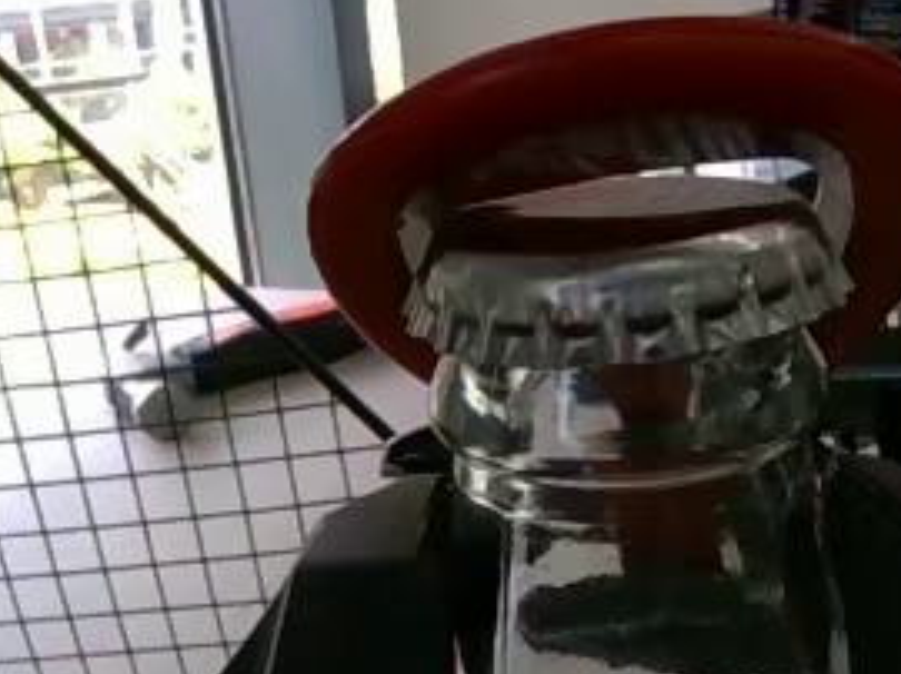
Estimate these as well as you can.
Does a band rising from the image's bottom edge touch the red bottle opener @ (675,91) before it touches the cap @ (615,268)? no
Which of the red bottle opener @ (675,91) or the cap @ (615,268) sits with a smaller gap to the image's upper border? the red bottle opener
